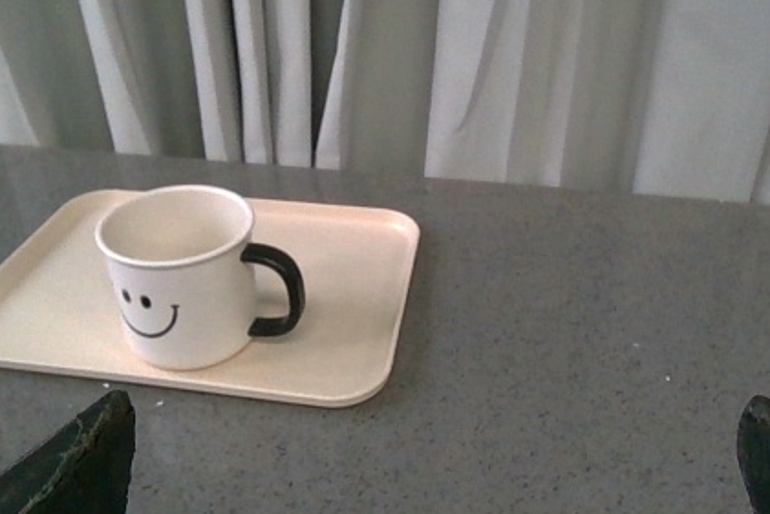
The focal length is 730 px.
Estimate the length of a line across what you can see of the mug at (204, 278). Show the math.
Real size ≈ 11.7 cm
Edges: (174, 187), (230, 356)
Size in pixels = √((230 − 174)² + (356 − 187)²) = 178 px
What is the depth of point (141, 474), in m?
0.393
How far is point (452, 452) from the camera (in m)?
0.404
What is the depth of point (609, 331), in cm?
49.5
